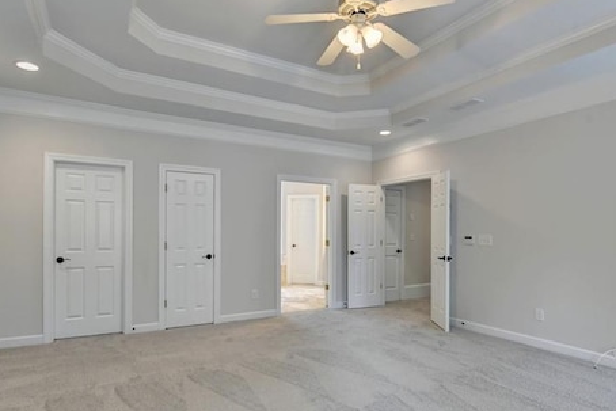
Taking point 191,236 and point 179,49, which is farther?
point 191,236

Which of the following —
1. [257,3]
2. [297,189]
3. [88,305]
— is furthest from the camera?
[297,189]

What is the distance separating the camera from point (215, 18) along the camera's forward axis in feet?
11.2

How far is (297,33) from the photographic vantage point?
3.58 meters

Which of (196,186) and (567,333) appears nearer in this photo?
(567,333)

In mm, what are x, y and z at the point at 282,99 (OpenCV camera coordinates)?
(-299, -1289, 4884)

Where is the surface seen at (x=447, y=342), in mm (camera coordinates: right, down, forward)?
(1566, 1544, 4225)

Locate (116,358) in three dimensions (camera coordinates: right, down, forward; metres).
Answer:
(-1.85, 1.49, 3.73)

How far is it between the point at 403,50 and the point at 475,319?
3.40m

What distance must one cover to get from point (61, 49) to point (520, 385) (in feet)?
15.6

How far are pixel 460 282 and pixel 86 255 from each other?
460cm

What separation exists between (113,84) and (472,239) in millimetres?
4461

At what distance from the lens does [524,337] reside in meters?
4.15

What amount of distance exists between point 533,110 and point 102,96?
466cm

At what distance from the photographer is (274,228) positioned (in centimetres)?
566

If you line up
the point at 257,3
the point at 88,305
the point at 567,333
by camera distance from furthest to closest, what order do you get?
1. the point at 88,305
2. the point at 567,333
3. the point at 257,3

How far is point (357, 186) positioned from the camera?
622 cm

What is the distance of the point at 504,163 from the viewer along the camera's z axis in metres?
4.54

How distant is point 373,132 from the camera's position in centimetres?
559

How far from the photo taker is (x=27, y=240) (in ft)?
14.0

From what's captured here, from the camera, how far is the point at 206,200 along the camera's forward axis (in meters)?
5.24

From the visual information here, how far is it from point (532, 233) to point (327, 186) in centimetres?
307
